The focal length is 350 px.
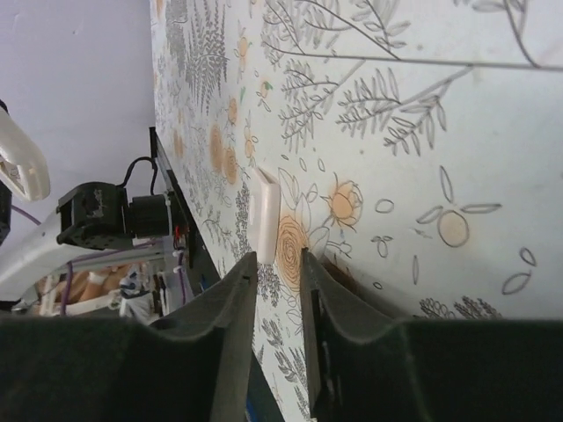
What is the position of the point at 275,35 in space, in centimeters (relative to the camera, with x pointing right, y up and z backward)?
(-0.3, 8.6, -16.5)

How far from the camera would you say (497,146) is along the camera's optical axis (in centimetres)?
7.4

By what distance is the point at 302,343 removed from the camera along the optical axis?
0.174m

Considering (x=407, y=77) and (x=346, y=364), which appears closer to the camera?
(x=346, y=364)

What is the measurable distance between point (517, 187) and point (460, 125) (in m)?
0.020

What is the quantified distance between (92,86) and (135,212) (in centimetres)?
34.2

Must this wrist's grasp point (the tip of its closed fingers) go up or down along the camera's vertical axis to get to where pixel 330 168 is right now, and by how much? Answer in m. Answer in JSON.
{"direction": "up", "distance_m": 0.037}

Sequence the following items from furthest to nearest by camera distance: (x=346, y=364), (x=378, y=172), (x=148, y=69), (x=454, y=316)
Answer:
(x=148, y=69) → (x=378, y=172) → (x=454, y=316) → (x=346, y=364)

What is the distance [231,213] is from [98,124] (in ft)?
1.854

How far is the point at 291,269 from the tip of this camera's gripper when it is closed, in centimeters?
3.0

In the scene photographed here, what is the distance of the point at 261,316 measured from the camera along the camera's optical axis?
226 mm

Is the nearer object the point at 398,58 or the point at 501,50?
the point at 501,50

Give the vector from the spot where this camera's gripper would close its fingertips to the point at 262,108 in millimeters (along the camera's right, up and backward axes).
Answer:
(-9, 77, -40)

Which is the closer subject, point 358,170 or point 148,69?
point 358,170

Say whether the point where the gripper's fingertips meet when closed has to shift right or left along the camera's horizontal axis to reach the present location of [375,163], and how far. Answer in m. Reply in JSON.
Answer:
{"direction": "right", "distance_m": 0.031}

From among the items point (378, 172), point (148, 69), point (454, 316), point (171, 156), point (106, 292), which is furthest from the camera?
point (106, 292)

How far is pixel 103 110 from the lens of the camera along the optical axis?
679 mm

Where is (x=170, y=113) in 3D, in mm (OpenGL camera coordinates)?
(-163, 148, -504)

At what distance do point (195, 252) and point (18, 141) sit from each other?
28.0 centimetres

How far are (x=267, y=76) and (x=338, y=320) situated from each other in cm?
14.0

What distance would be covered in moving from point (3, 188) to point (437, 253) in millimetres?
436

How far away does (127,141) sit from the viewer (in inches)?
28.58

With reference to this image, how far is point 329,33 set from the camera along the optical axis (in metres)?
0.126

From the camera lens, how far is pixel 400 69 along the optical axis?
3.82 inches

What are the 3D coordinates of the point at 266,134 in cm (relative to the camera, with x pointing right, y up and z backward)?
(-0.9, 4.4, -18.9)

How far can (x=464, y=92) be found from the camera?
0.080 m

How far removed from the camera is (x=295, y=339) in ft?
0.596
